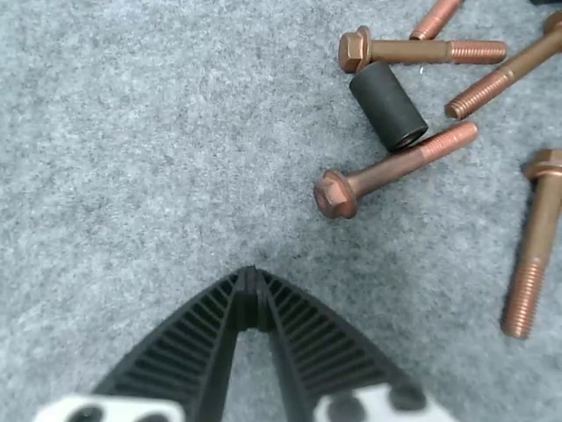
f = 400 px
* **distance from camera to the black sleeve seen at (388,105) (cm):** 15.9
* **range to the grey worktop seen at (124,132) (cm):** 16.9
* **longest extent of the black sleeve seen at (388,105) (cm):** 3.6
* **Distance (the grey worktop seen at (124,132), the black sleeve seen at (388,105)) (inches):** 4.4
